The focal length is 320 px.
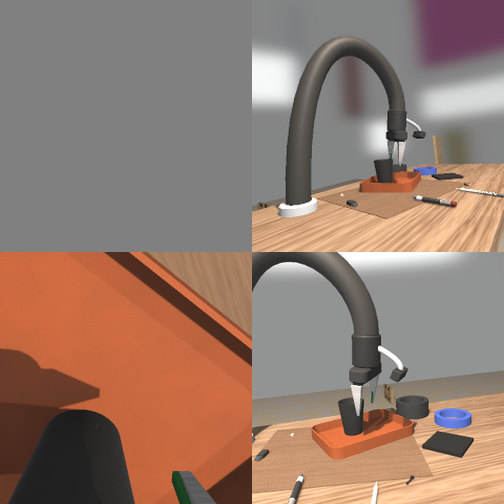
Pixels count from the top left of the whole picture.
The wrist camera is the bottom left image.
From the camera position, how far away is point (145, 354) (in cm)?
17.4

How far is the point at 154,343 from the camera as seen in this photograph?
0.17 metres

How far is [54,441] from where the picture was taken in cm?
16.4

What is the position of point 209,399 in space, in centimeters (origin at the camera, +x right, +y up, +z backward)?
(4.8, -1.2, -19.1)

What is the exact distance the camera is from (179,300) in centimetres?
16.0

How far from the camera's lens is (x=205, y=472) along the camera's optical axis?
22.0 centimetres

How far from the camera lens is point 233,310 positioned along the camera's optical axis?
167 millimetres

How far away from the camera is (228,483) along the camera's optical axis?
226mm

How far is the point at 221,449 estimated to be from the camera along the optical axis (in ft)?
0.69
